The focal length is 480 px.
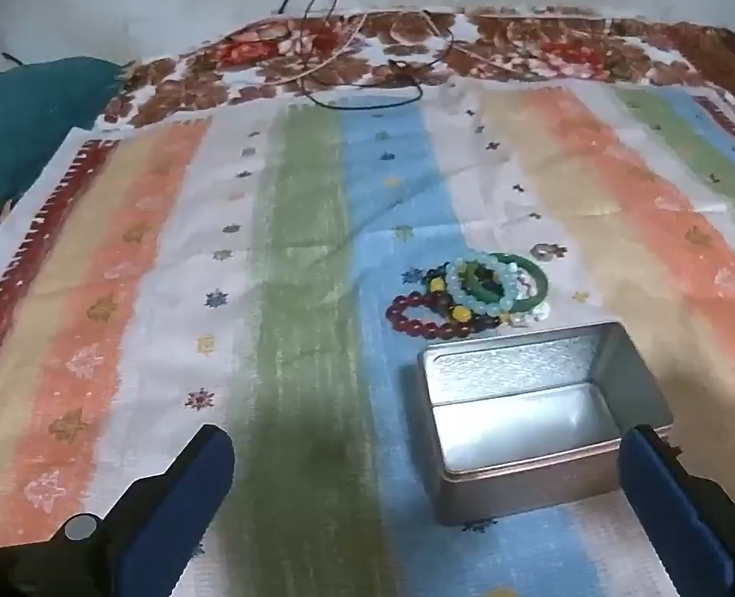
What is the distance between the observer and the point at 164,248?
19.77 inches

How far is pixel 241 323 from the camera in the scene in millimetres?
409

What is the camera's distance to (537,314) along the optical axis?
15.15 inches

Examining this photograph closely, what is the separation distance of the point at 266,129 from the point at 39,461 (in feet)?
1.830

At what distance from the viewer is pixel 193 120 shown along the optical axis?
754 millimetres

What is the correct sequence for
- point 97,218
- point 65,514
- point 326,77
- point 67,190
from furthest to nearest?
point 326,77 > point 67,190 > point 97,218 > point 65,514

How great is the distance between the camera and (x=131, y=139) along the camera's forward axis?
29.22 inches

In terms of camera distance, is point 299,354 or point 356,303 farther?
point 356,303

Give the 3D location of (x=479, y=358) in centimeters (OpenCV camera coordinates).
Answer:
(7.2, 3.9, 30.1)

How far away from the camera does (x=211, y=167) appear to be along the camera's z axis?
623 mm

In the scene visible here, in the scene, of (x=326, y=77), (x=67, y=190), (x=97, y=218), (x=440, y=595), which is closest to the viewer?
(x=440, y=595)

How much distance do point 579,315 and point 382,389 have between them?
7.16 inches

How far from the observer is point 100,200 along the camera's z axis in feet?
1.979

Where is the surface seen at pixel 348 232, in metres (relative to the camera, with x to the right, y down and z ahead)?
(-0.021, -0.068, 0.494)

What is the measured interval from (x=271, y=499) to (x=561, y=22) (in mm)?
1111

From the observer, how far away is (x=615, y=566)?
222 mm

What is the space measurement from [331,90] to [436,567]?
0.769 m

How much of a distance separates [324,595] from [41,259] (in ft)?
1.760

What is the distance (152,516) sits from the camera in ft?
0.250

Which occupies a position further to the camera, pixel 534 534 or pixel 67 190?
pixel 67 190

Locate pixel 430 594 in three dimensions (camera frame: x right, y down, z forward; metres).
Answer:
(0.031, 0.168, 0.232)

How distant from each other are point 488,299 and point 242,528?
25.9 centimetres

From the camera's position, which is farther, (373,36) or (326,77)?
(373,36)
